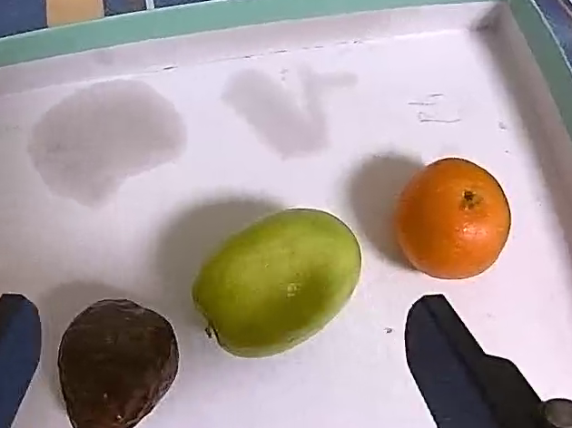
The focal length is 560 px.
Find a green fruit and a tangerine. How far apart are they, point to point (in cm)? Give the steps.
Green fruit: at (284, 274), depth ≈ 14.6 cm
Tangerine: at (450, 220), depth ≈ 15.5 cm
Offset in the image plane ≈ 5.3 cm
Depth offset = 15.5 - 14.6 = 0.9 cm
Total distance = √(offset in the image plane² + depth offset²) = √(5.3² + 0.9²) = 5.4 cm
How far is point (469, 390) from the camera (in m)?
0.08
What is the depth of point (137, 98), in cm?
21.4
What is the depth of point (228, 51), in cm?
21.7
